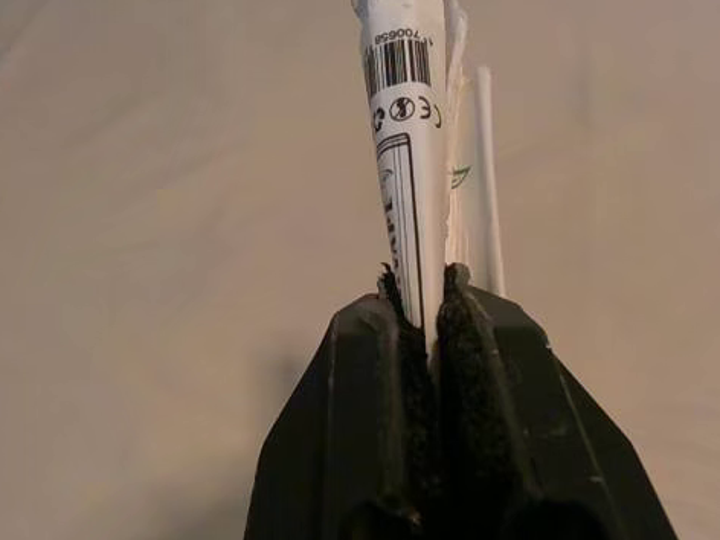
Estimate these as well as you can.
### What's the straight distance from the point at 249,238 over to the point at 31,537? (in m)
0.213 m.

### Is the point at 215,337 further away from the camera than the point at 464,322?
Yes.

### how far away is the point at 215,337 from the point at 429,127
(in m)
0.297 m.

